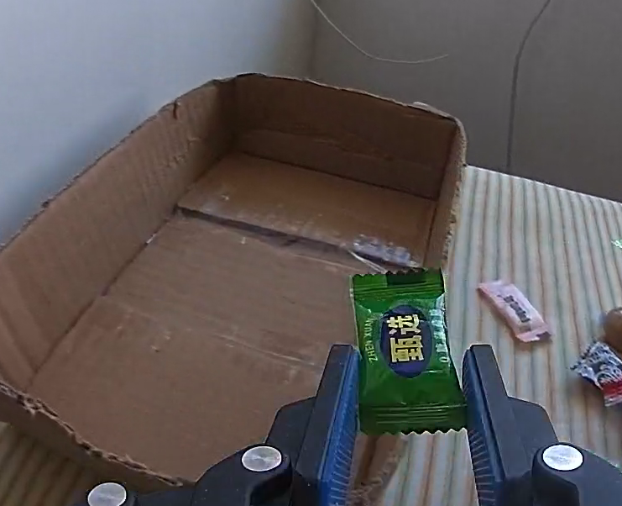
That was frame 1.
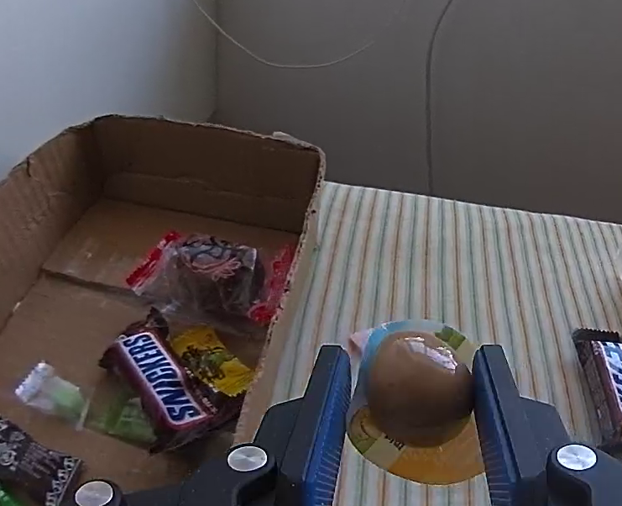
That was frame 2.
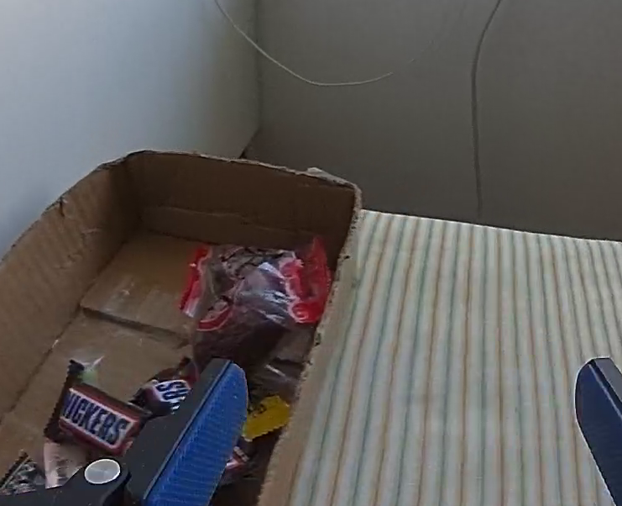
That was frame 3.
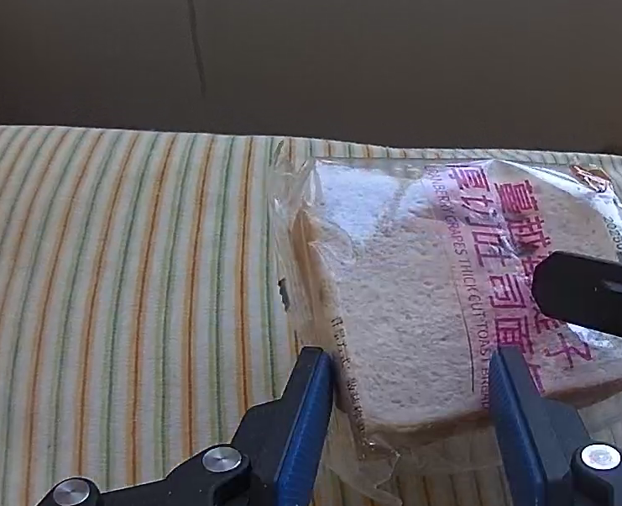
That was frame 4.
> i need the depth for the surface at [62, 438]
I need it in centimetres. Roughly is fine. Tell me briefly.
Roughly 15 cm from the viewpoint.
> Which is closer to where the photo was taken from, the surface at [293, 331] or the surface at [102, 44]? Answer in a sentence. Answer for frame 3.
It looks like the surface at [293, 331] is nearer.
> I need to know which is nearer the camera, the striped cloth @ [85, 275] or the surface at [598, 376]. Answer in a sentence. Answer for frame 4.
It looks like the surface at [598, 376] is nearer.
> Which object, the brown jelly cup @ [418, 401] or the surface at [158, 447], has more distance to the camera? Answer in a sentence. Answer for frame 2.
The surface at [158, 447], it's more distant.
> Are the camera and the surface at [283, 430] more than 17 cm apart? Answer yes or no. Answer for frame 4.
No
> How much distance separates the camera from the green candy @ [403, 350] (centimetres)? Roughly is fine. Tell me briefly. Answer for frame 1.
About 12 cm from the camera.
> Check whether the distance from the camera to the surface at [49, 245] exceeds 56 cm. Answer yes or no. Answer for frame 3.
No
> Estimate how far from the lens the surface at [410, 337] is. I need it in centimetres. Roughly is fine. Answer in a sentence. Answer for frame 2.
The depth is 12 cm.
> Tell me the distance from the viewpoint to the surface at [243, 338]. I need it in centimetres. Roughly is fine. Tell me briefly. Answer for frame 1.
Looks like 24 cm.
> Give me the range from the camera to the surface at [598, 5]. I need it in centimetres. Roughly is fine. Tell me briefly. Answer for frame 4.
Approximately 53 cm.
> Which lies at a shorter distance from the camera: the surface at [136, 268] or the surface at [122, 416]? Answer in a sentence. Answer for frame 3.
The surface at [122, 416] sits closer.
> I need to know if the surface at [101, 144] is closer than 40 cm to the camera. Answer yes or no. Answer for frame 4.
Yes
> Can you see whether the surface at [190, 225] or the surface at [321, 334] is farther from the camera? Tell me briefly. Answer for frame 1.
Probably the surface at [190, 225].
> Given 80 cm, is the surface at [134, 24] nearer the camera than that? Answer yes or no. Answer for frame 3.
Yes
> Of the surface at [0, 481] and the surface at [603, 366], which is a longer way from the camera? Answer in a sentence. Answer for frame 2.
The surface at [603, 366] is farther.
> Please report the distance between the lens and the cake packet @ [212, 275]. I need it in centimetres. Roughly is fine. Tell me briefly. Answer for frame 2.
Depth: 24 cm.
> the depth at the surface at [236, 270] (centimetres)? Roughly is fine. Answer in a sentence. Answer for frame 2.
It's 24 cm away.
